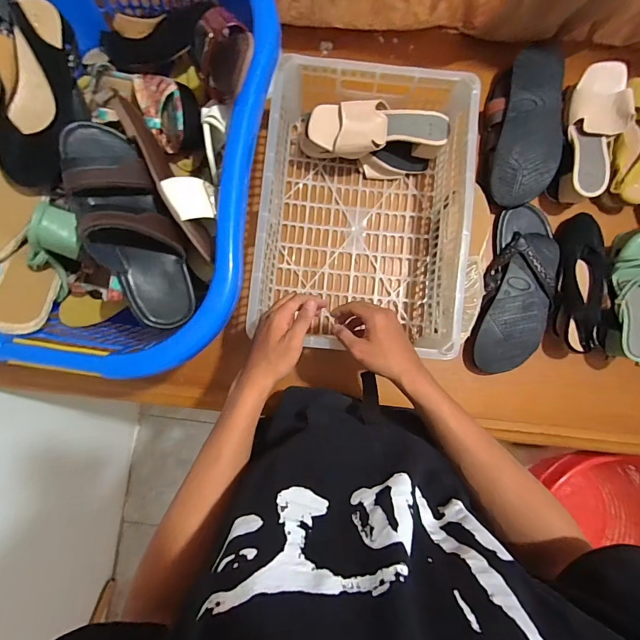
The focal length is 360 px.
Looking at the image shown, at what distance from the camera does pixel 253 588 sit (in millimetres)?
224

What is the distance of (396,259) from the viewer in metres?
0.677

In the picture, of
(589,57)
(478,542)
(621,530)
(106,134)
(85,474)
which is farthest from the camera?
(85,474)

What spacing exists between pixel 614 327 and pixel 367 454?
52.8 cm

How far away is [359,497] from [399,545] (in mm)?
67

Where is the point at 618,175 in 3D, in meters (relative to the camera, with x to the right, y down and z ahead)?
(0.521, -0.252, 0.632)

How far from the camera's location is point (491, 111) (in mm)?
669

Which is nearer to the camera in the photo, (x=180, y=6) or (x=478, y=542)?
(x=478, y=542)

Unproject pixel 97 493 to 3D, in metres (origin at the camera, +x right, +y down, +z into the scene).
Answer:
(-0.748, 0.585, 1.222)

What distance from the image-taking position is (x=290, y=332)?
0.452m

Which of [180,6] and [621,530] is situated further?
[621,530]

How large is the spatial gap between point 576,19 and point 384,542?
2.889ft

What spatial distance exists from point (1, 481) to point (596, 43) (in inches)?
60.95

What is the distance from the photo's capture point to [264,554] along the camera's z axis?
0.251 metres

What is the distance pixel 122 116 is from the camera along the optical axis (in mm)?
462

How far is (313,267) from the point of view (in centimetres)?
67.5

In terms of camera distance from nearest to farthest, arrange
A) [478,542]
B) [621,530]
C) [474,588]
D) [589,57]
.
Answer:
1. [474,588]
2. [478,542]
3. [589,57]
4. [621,530]

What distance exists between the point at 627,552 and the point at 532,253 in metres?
0.479

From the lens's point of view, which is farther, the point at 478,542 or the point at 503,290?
the point at 503,290

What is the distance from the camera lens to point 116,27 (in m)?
0.584

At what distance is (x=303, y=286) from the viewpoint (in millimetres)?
675

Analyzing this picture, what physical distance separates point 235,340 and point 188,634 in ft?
1.613

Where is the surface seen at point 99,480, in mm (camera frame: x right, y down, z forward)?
(-747, 544, 1230)
